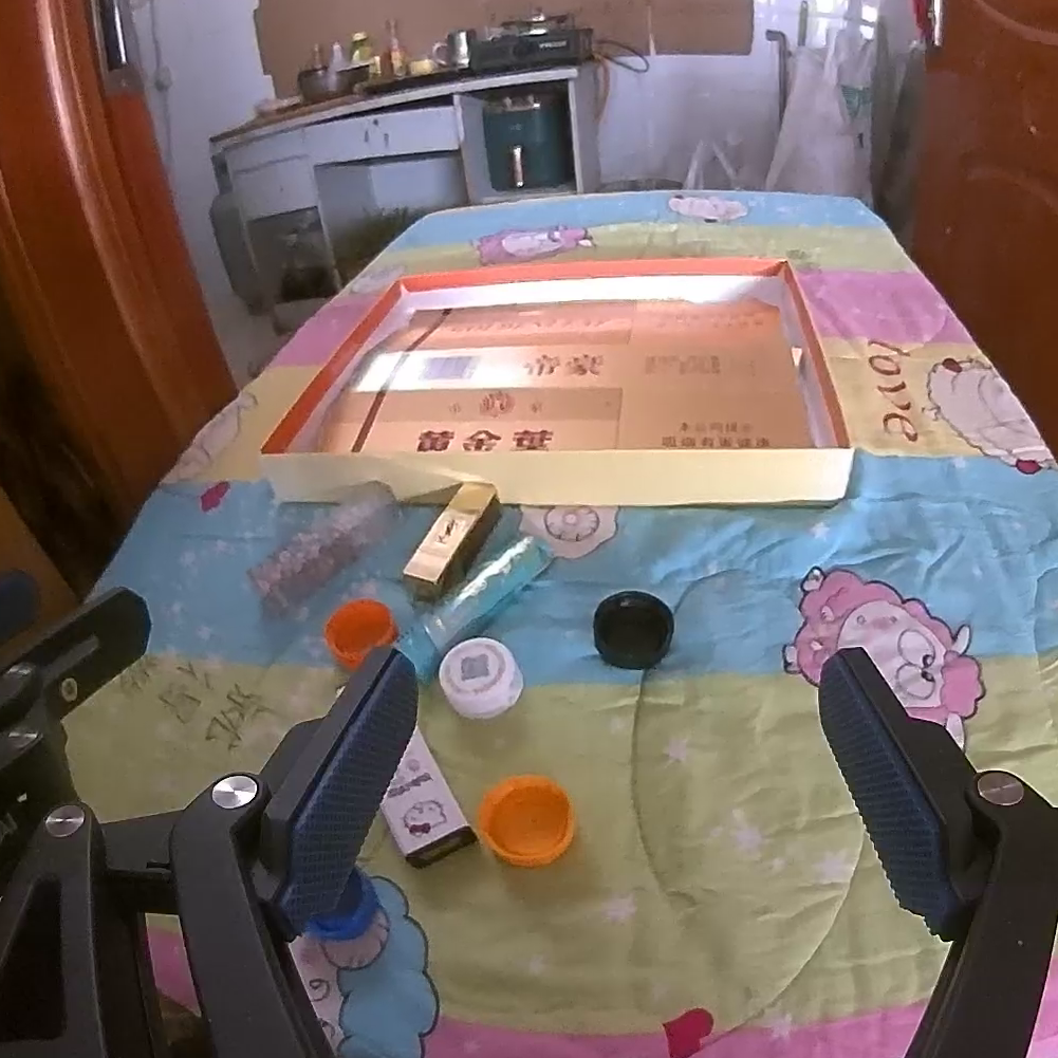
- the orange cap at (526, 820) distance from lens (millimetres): 189
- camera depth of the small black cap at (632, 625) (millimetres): 241
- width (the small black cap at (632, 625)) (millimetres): 30
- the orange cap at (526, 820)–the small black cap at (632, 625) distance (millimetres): 83
